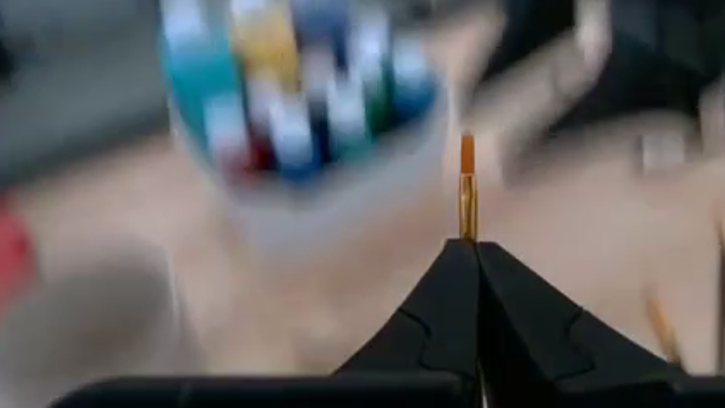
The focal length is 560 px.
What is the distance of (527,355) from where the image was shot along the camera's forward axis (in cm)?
6.5

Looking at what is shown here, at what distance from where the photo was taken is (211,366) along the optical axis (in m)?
0.377

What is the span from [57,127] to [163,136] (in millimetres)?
1706

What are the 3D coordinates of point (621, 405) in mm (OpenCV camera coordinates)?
(20, 16, 41)

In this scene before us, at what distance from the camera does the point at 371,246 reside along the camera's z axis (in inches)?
16.93

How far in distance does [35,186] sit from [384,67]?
0.329 metres

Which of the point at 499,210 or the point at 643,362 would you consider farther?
the point at 499,210

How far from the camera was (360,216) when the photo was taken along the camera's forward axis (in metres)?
0.448

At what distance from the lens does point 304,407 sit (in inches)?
1.43

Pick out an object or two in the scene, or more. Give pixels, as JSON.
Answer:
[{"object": "thin paintbrush", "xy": [467, 196]}]

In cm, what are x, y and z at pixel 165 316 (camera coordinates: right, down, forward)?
(-9.2, 5.3, 27.7)

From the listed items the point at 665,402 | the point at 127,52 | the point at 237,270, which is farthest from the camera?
the point at 127,52

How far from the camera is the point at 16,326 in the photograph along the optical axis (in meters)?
0.274

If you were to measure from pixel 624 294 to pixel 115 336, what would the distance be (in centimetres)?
31.5

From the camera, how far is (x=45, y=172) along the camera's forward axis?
52.1 cm

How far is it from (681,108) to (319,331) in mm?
267

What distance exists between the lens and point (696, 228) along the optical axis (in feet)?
1.318
